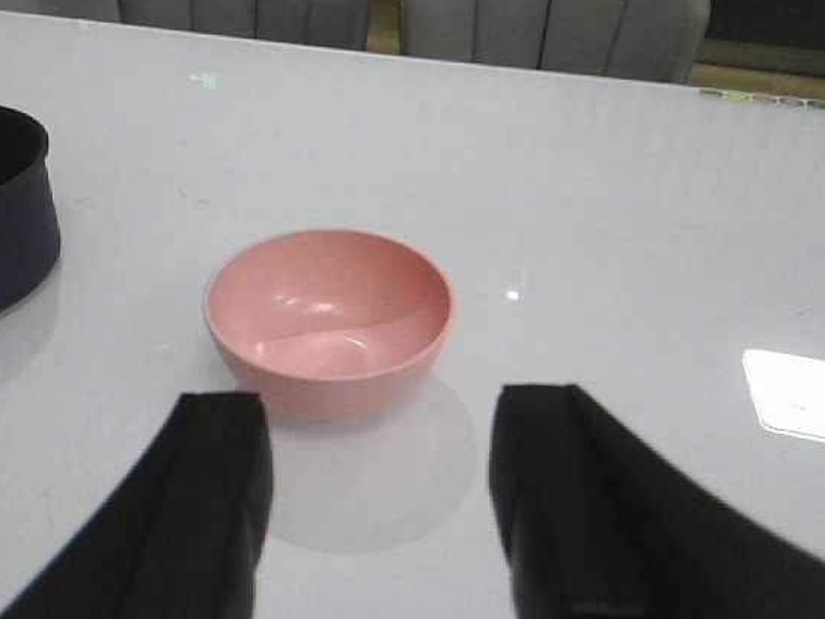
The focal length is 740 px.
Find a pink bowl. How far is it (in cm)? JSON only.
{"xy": [328, 321], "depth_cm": 45.2}
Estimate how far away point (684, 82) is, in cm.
115.4
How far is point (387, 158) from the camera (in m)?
0.676
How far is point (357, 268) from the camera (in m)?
0.458
